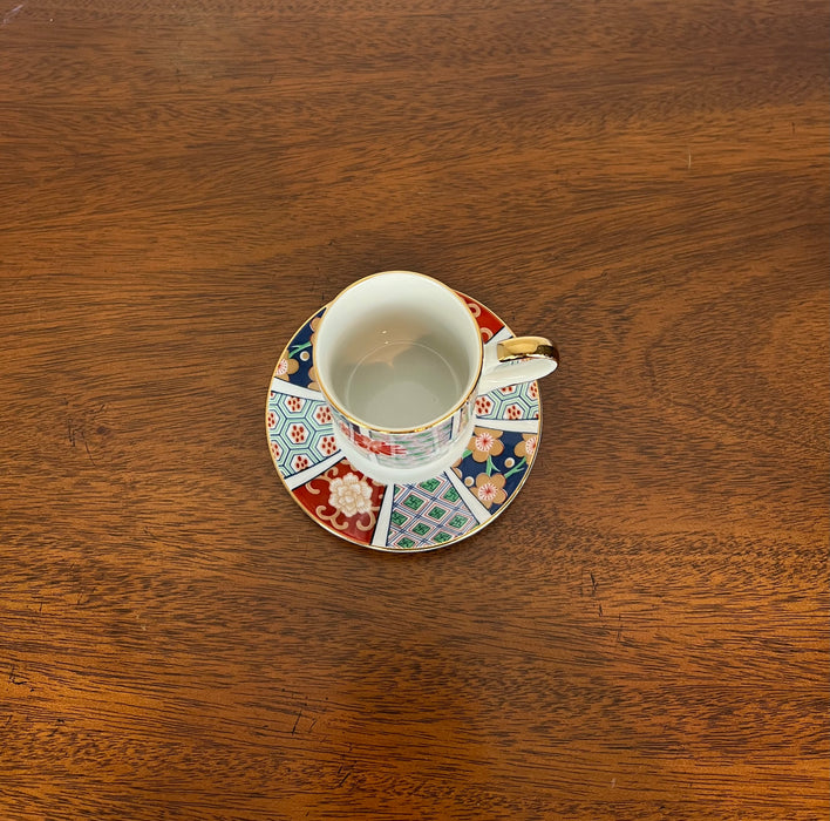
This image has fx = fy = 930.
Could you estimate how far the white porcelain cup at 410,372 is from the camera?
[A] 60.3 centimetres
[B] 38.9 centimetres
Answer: [B] 38.9 centimetres
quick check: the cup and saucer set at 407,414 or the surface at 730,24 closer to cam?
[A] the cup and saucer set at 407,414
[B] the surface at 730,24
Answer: [A] the cup and saucer set at 407,414
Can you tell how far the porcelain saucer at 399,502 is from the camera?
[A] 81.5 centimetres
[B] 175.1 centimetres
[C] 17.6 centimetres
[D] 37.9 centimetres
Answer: [D] 37.9 centimetres
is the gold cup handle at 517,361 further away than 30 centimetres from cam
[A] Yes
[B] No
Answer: [A] Yes
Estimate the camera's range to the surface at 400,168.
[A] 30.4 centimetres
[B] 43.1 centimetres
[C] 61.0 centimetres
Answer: [B] 43.1 centimetres
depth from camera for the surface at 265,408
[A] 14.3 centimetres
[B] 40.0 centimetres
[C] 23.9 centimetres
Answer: [B] 40.0 centimetres
